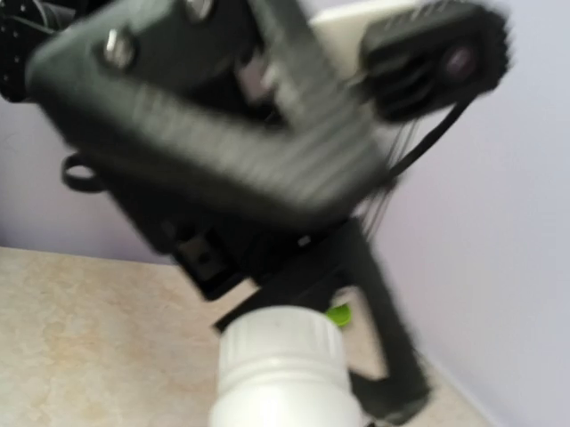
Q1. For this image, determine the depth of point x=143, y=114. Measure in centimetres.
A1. 7.7

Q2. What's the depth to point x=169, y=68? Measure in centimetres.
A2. 9.7

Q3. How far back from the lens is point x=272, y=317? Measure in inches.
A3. 3.9

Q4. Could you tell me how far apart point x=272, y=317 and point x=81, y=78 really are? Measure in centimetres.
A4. 6.4

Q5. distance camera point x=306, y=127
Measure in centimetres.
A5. 6.8

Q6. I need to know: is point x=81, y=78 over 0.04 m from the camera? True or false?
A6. True

